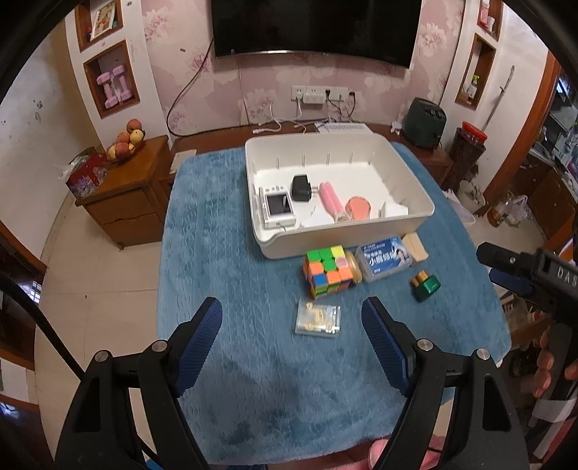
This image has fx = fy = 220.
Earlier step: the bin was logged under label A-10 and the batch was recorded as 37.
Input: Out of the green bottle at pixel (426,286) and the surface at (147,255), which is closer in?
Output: green bottle at pixel (426,286)
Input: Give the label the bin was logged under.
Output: A-10
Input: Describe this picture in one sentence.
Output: A wide-angle view looks down past black gripper fingers at a blue-covered table holding a white bin and small objects, including a colorful puzzle cube, in a room with wooden furniture.
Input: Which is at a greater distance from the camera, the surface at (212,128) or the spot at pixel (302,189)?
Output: surface at (212,128)
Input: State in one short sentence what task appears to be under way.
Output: Small items seem to be being sorted between a tabletop and a white bin.
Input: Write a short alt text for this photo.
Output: A gripper above a blue-covered table with a white bin and scattered small items.
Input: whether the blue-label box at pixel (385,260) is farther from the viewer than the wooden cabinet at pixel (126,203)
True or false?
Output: false
